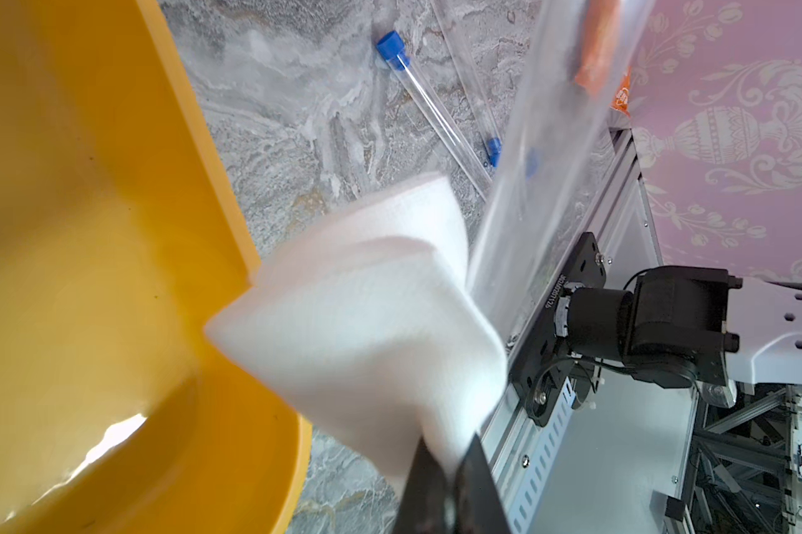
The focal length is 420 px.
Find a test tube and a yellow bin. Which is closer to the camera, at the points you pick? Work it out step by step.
Test tube: pixel (390, 47), depth: about 25.8 cm
Yellow bin: pixel (75, 455), depth: about 15.0 cm
Compare the depths: 15.0 < 25.8
Answer: yellow bin
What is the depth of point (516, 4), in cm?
39.0
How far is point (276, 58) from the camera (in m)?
0.216
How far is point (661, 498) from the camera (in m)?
0.661
